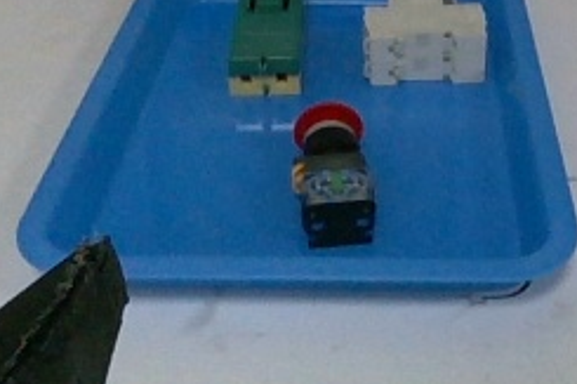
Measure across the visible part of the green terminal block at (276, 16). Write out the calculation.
Physical span ≈ 4.2 cm
Opposite edges: (236, 16), (302, 16)
Span in the image = 302 - 236 = 66 px
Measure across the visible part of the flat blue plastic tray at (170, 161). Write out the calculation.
Physical span ≈ 26.3 cm
Opposite edges: (75, 116), (555, 131)
Span in the image = sqrt((555 - 75)^2 + (131 - 116)^2) = 480 px
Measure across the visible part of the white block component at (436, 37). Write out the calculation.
Physical span ≈ 7.8 cm
Opposite edges: (363, 37), (486, 37)
Span in the image = 486 - 363 = 123 px
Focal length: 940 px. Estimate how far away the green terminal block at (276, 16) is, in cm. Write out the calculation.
Depth = focal length * physical span / span in the image = 940 * 4.2 / 66 = 59.8 cm
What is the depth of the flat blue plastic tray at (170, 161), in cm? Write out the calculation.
Depth = focal length * physical span / span in the image = 940 * 26.3 / 480 = 51.5 cm
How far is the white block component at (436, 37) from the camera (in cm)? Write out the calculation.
Depth = focal length * physical span / span in the image = 940 * 7.8 / 123 = 59.6 cm
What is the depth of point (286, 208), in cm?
50.1
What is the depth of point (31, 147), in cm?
54.6
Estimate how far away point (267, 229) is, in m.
0.487
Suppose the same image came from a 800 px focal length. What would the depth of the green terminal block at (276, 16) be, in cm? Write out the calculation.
Depth = focal length * physical span / span in the image = 800 * 4.2 / 66 = 50.9 cm
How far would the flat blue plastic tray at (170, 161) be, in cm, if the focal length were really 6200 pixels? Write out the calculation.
Depth = focal length * physical span / span in the image = 6200 * 26.3 / 480 = 339.7 cm
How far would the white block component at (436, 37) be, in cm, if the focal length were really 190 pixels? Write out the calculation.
Depth = focal length * physical span / span in the image = 190 * 7.8 / 123 = 12.0 cm
